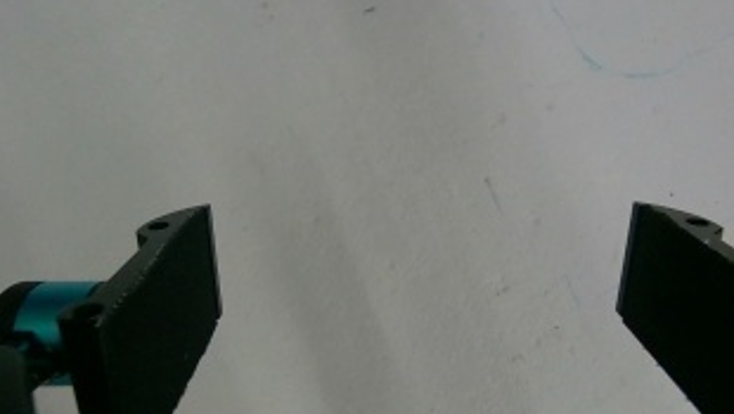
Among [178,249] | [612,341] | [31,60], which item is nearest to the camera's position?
[178,249]

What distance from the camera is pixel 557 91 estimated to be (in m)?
0.218

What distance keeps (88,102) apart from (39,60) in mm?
24

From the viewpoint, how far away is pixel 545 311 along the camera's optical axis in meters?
0.211

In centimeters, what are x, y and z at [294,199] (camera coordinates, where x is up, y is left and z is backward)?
(0.3, 2.8, -19.9)

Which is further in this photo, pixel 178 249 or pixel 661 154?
pixel 661 154

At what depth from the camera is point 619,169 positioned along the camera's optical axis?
220 mm

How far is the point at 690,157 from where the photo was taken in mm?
226

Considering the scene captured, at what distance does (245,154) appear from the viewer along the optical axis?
19.8cm

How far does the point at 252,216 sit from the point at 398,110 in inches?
2.83

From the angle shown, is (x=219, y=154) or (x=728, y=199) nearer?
(x=219, y=154)

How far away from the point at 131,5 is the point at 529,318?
0.199m

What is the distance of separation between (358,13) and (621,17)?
117 mm

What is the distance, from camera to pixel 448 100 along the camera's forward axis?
21.1cm

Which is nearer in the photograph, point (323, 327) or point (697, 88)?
point (323, 327)

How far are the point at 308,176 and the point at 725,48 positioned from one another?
0.197 meters

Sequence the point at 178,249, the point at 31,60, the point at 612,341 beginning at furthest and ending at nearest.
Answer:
the point at 612,341
the point at 31,60
the point at 178,249

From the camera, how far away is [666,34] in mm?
228

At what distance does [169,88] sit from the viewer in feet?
0.640

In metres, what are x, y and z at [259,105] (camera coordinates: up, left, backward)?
(0.040, 0.042, -0.200)

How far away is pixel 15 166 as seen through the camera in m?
0.186

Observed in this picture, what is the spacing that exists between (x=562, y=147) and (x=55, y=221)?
0.201 metres

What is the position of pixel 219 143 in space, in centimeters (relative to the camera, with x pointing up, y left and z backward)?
(2.5, 5.7, -19.7)
